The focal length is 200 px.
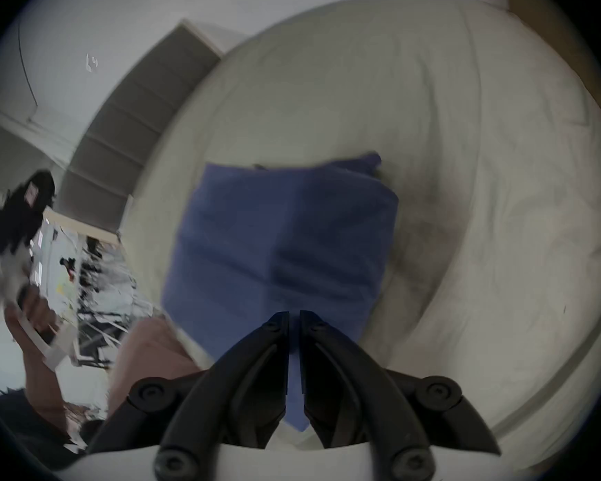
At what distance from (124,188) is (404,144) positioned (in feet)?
3.118

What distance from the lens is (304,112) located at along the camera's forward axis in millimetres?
201

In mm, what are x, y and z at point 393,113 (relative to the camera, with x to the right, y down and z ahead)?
(90, -119, 147)

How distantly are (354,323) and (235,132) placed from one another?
0.296 m

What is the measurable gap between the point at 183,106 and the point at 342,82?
27.69 inches

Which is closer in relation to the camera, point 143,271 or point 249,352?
point 249,352

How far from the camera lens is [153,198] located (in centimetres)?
38.9

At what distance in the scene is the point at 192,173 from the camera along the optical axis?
0.295 metres

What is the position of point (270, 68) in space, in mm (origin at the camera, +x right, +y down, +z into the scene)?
(-55, -340, 285)

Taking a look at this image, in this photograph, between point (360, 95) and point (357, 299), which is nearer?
point (357, 299)

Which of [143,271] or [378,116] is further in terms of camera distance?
[143,271]

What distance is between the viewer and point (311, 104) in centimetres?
20.0

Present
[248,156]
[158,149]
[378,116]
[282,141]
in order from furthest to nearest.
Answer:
[158,149] → [248,156] → [282,141] → [378,116]

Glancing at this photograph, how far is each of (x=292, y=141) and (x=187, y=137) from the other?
344 millimetres

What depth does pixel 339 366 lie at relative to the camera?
63mm

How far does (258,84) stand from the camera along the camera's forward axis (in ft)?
0.923

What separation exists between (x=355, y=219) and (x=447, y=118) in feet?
0.439

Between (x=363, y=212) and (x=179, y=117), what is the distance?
722 mm

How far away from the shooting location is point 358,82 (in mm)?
175

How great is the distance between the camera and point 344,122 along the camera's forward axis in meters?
0.171

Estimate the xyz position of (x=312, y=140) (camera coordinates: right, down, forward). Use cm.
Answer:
(1.3, -10.3, 18.4)

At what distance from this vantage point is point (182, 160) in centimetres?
34.2

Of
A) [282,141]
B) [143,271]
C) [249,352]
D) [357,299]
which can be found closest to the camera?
[249,352]
